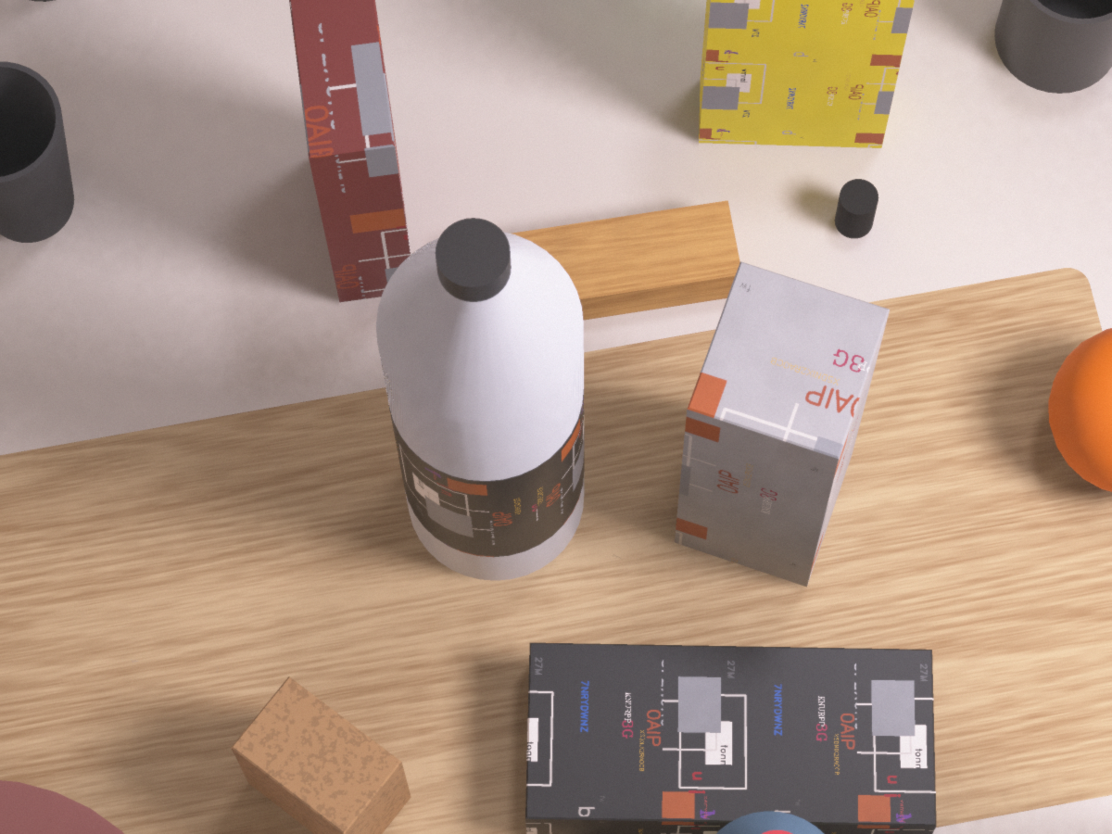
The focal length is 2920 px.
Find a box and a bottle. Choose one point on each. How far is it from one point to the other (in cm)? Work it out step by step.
Box: at (351, 142), depth ≈ 133.1 cm
Bottle: at (486, 398), depth ≈ 121.6 cm
Difference across the image ≈ 13.4 cm
Depth difference = 133.1 − 121.6 = 11.5 cm
Distance = √(difference across the image² + depth difference²) = √(13.4² + 11.5²) = 17.7 cm
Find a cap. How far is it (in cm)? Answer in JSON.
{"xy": [856, 208], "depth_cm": 147.6}
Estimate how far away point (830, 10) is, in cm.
137.9
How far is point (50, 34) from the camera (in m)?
1.548
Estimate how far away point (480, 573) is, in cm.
143.3
